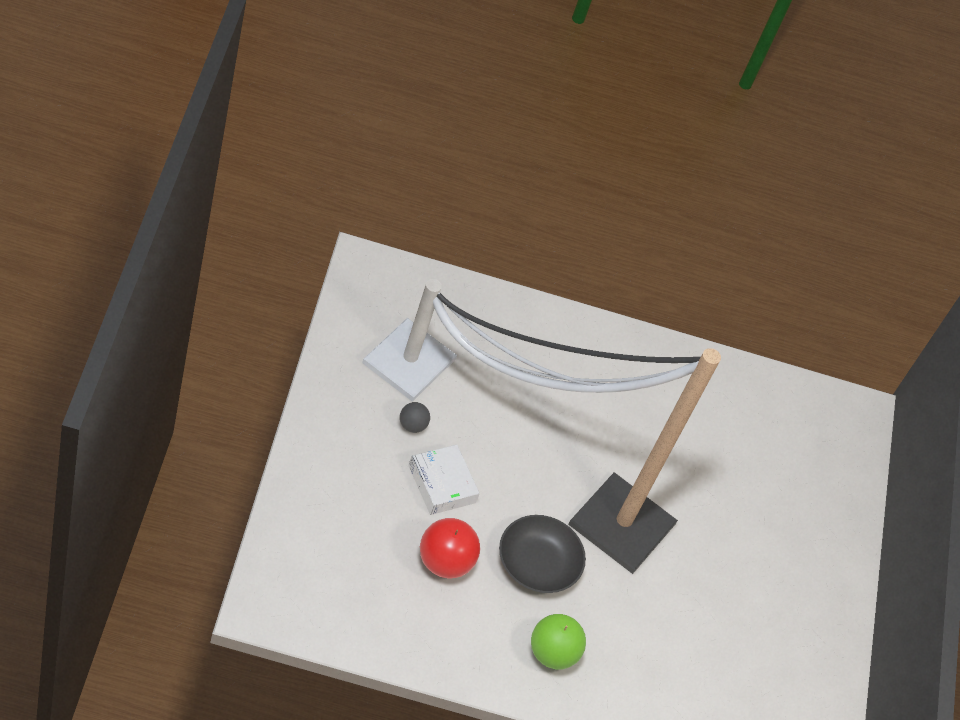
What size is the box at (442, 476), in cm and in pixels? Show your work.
Physical size ≈ 8.7 cm
Edge pixels: (431, 451), (456, 507)
Apparent size = √((456 − 431)² + (507 − 451)²) = 61 px
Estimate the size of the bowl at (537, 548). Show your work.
Physical size ≈ 11.8 cm
Edge pixels: (511, 523), (573, 584)
Apparent size = √((573 − 511)² + (584 − 523)²) = 87 px
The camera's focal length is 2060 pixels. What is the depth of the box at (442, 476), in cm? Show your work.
Distance from the camera = focal length × physical size ÷ apparent size = 2060 × 8.7 ÷ 61 = 293.8 cm
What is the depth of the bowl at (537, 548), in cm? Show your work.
Distance from the camera = focal length × physical size ÷ apparent size = 2060 × 11.8 ÷ 87 = 279.4 cm
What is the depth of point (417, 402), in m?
2.851
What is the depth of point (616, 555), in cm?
280.6
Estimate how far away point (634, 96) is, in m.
4.270
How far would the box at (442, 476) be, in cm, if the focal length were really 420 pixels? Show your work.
Distance from the camera = focal length × physical size ÷ apparent size = 420 × 8.7 ÷ 61 = 59.9 cm
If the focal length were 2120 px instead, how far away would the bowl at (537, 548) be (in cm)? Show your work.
Distance from the camera = focal length × physical size ÷ apparent size = 2120 × 11.8 ÷ 87 = 287.5 cm
